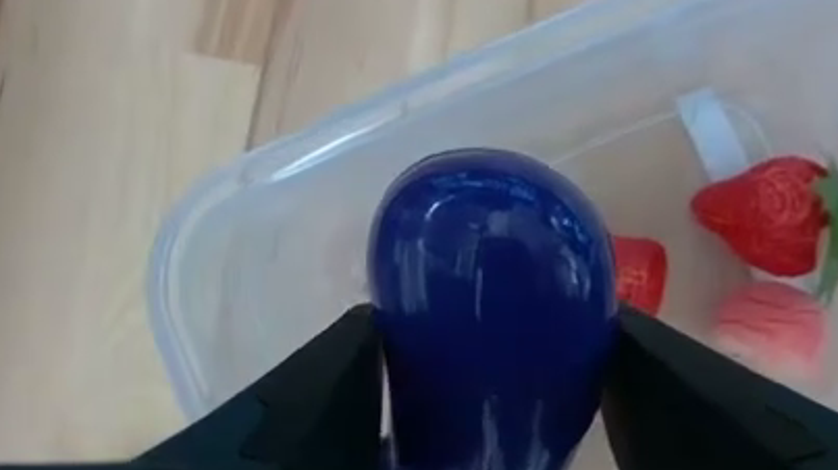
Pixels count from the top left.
Give me the side offset to the strawberry at (774, 217), measured from the fingertips.
Answer: right by 8.0 centimeters
how much further forward from the fingertips to the strawberry at (774, 217)
Answer: 6.6 centimeters
How far is the purple eggplant at (491, 302) from where the picture was taken?
Answer: 9.0 centimeters
on the wrist cam picture how far up or down is the purple eggplant at (491, 302) from where the fingers aim
Answer: up by 1.4 centimeters
